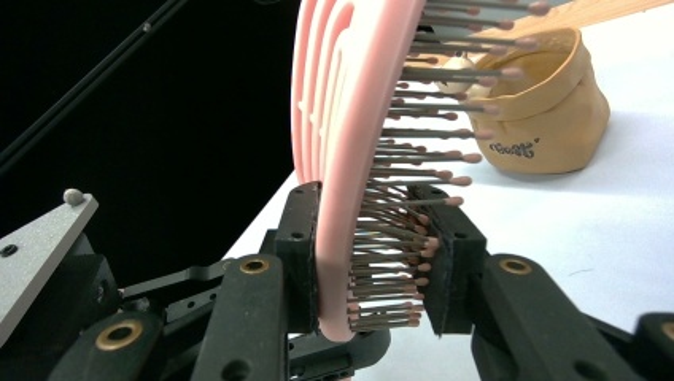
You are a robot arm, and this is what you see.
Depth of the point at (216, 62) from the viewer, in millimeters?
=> 1208 mm.
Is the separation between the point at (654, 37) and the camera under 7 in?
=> No.
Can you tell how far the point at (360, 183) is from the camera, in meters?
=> 0.063 m.
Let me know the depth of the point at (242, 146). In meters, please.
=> 1.293 m.
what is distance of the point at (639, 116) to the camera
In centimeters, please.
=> 23.0 cm.
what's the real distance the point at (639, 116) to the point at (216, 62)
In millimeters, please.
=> 1225 mm.
